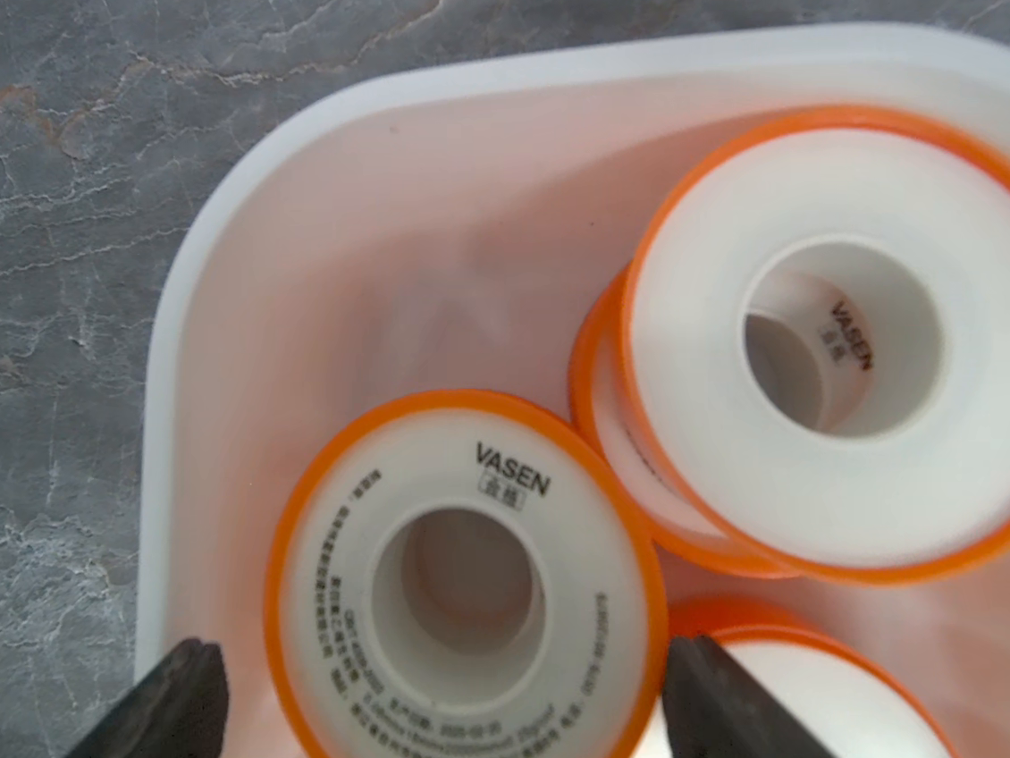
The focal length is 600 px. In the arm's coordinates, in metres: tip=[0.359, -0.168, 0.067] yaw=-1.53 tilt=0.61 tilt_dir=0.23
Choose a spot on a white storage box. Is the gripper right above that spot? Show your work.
White storage box: at (491, 252)
Spot straight below the gripper: (454, 625)
Offset right in the image ~ 0.006 m
Offset up in the image ~ 0.074 m
Image right, in the arm's axes = (cos(yaw), sin(yaw)) = (cos(-1.53), sin(-1.53)) = (0.041, -0.999)
Image up, in the arm's axes = (-sin(yaw), cos(yaw)) = (0.999, 0.041)
Move = offset right * image right + offset up * image up = 0.006 * (0.041, -0.999) + 0.074 * (0.999, 0.041) = (0.074, -0.003) m
New position = tip + move = (0.359, -0.168) + (0.074, -0.003) = (0.433, -0.171) m
Distance to move = sqrt(0.074**2 + (-0.003)**2) = 0.074 m
Lined up (within 0.02 m)? 0.074 >= 0.02, so no
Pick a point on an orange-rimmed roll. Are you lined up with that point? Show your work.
Orange-rimmed roll: at (425, 498)
Spot straight below the gripper: (454, 625)
Offset right in the image ~ -0.004 m
Offset up in the image ~ 0.022 m
Image right, in the arm's axes = (cos(yaw), sin(yaw)) = (cos(-1.53), sin(-1.53)) = (0.041, -0.999)
Image up, in the arm's axes = (-sin(yaw), cos(yaw)) = (0.999, 0.041)
Move = offset right * image right + offset up * image up = -0.004 * (0.041, -0.999) + 0.022 * (0.999, 0.041) = (0.022, 0.005) m
New position = tip + move = (0.359, -0.168) + (0.022, 0.005) = (0.381, -0.163) m
Distance to move = sqrt(0.022**2 + 0.005**2) = 0.023 m
Lined up (within 0.02 m)? 0.023 >= 0.02, so no
